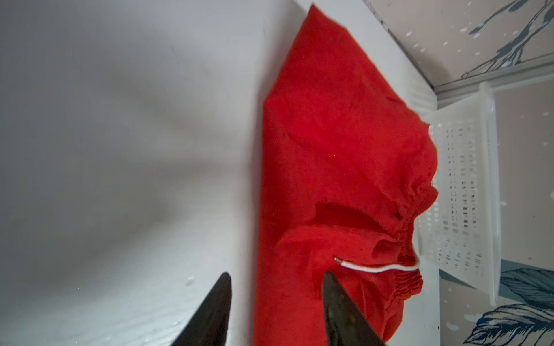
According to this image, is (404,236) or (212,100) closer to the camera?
(212,100)

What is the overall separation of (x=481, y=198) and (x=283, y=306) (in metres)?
0.364

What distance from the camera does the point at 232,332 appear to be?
5.45 inches

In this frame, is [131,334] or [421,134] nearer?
[131,334]

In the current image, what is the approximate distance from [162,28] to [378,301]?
11.57 inches

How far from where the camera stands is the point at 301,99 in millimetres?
151

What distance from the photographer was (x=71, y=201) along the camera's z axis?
90mm

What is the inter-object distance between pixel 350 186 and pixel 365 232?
43 millimetres

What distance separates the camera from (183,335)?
6.0cm

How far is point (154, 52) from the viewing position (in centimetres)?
11.3

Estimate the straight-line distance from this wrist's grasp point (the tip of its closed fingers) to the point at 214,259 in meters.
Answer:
0.056

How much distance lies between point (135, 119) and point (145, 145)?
0.014m

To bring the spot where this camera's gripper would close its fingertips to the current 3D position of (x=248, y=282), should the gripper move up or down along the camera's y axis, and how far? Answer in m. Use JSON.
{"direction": "down", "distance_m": 0.030}

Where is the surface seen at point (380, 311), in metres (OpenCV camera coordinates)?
(0.111, 0.142, 0.207)

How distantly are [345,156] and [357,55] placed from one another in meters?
0.082

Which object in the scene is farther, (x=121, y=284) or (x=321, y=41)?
(x=321, y=41)

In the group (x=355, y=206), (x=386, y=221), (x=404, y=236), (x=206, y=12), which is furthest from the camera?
(x=404, y=236)

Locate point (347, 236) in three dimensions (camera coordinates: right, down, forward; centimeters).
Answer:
(6.3, 5.5, 17.1)

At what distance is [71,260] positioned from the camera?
0.090 m

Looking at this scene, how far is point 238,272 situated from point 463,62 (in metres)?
0.671

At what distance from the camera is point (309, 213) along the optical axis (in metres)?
0.149

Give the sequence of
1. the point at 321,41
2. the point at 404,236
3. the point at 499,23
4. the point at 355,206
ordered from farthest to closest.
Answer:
the point at 499,23 → the point at 404,236 → the point at 355,206 → the point at 321,41

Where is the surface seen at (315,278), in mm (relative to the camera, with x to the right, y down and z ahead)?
(32, 83, 158)

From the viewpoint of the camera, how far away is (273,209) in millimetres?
140

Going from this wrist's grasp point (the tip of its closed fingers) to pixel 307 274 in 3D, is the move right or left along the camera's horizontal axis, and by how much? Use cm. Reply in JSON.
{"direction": "right", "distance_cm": 2.5}

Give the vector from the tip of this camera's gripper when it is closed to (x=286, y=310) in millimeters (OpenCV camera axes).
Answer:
(9, 45, 46)

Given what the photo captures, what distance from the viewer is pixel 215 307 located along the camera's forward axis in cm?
7.1
